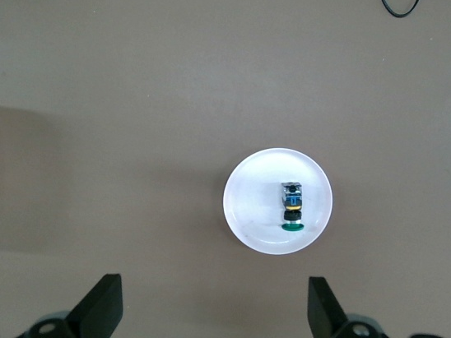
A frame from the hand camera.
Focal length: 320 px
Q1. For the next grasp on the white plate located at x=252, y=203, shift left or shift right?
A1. right

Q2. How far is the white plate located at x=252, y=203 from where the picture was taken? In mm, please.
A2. around 554 mm

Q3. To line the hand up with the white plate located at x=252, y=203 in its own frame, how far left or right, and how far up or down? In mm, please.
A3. right: 37 mm, down: 47 mm

